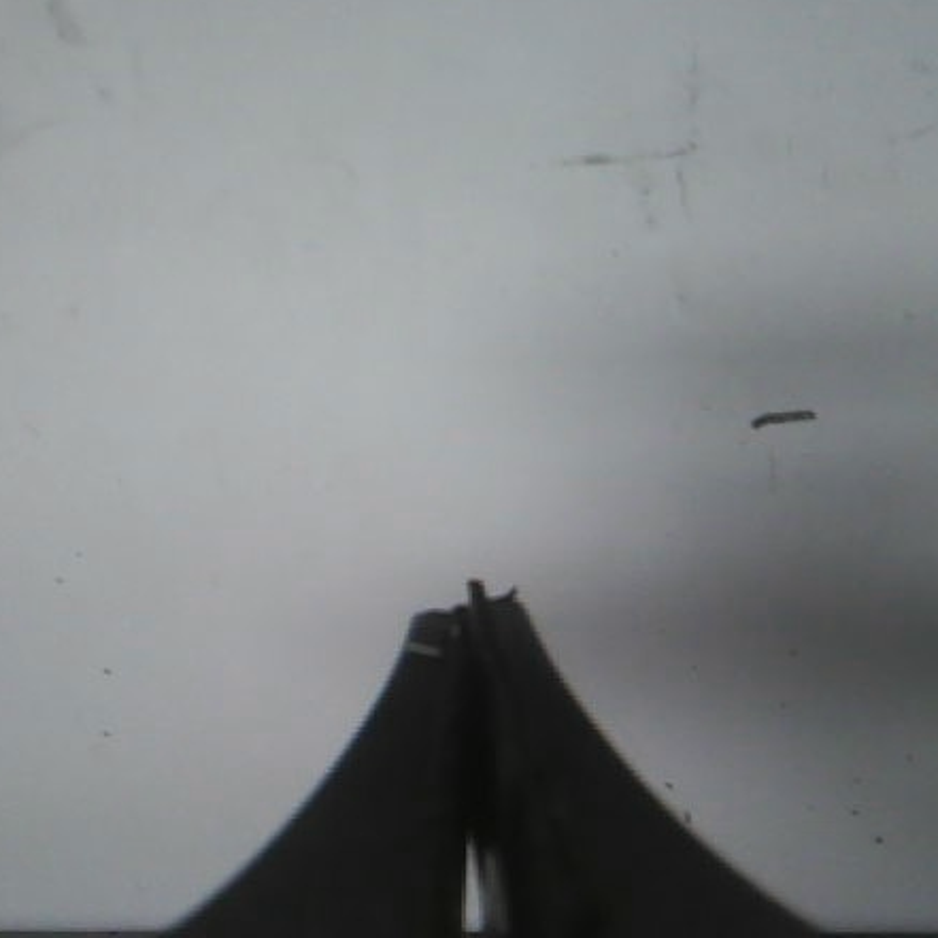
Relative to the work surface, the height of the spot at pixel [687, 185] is 0.000 m.
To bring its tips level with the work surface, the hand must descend 0.160 m.
